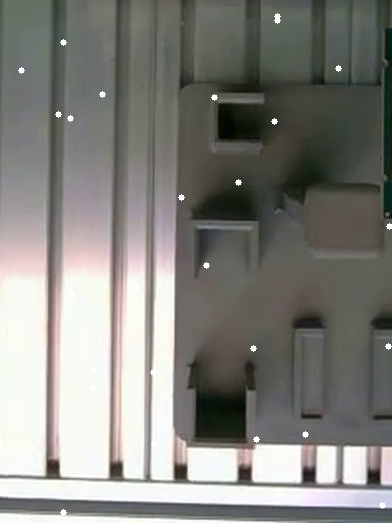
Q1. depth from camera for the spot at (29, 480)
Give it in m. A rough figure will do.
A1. 0.43 m.

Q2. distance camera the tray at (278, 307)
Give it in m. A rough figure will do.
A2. 0.40 m.

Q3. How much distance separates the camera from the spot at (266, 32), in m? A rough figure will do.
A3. 0.38 m.

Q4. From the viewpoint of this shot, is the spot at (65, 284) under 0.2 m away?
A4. No.

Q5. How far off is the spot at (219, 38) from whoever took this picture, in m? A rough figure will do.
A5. 0.39 m.

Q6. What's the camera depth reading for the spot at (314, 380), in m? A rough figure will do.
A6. 0.40 m.

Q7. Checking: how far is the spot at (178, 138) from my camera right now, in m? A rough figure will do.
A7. 0.39 m.

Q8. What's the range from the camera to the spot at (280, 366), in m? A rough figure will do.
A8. 0.41 m.

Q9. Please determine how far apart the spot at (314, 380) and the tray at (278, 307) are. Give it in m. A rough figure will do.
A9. 0.05 m.

